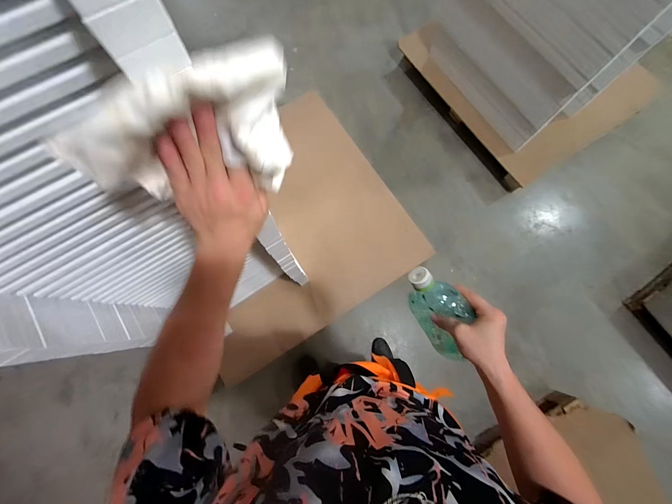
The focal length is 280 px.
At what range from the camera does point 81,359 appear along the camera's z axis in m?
1.465

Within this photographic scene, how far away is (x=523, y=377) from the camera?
57.06 inches

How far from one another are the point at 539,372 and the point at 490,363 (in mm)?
1355

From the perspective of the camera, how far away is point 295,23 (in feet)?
5.987

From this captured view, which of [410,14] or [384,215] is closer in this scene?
[384,215]

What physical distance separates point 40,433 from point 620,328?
2.910 meters

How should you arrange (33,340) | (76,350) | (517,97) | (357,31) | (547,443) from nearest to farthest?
1. (547,443)
2. (33,340)
3. (76,350)
4. (517,97)
5. (357,31)

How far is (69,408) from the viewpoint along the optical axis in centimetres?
142.7

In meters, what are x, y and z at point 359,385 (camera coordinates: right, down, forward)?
(0.041, 0.229, 0.487)

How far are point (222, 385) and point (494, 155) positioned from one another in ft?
5.942

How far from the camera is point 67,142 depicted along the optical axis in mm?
207

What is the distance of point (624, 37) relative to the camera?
915 mm

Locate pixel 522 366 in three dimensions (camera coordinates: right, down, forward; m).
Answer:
(0.936, 0.577, 1.426)

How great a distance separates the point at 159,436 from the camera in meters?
0.271

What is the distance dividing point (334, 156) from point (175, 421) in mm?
1366

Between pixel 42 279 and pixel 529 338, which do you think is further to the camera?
pixel 529 338

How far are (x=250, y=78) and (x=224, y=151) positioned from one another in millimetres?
82

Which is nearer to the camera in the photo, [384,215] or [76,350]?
[76,350]

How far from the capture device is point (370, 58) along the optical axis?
1.788 meters

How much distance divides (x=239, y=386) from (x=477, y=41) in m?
2.039

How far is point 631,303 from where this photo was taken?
145.7cm

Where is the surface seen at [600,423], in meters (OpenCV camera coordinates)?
(1.105, 0.716, 1.184)

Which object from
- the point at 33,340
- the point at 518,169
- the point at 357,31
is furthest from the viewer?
the point at 357,31
